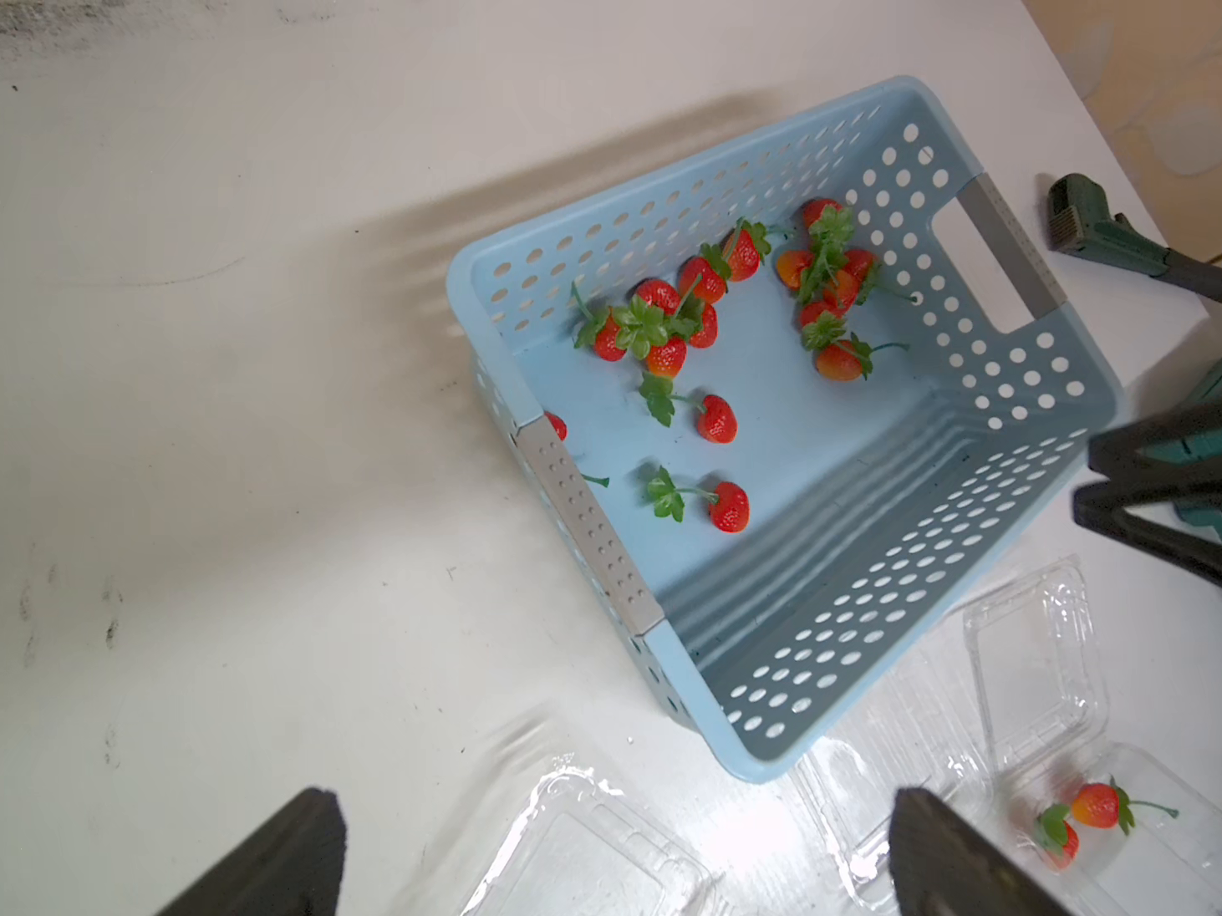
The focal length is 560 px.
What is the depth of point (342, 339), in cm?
26.7
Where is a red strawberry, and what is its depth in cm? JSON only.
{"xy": [716, 423], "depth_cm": 30.0}
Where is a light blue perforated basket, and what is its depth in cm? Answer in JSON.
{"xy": [895, 471], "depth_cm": 34.4}
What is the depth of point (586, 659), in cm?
26.7
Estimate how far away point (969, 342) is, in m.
0.33
